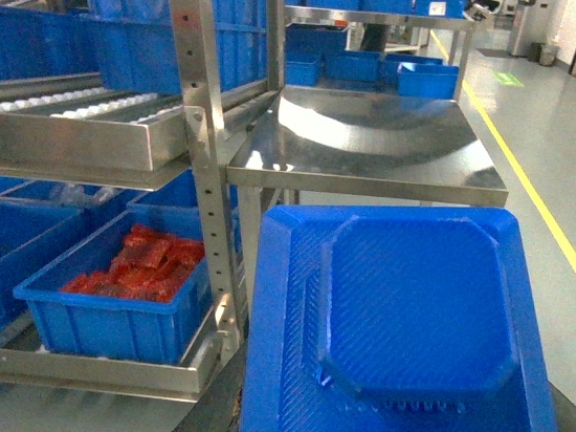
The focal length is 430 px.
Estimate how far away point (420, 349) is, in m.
0.06
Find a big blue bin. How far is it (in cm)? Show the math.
Location: (366, 289)
Opposite edges: (249, 346), (540, 346)
Size in pixels = 540 - 249 = 291 px
Physical size ~ 4.5 cm
Distance from the camera = focal length * physical size / size in pixels = 430 * 4.5 / 291 = 6.6 cm
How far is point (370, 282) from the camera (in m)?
0.06
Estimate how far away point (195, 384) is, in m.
0.95
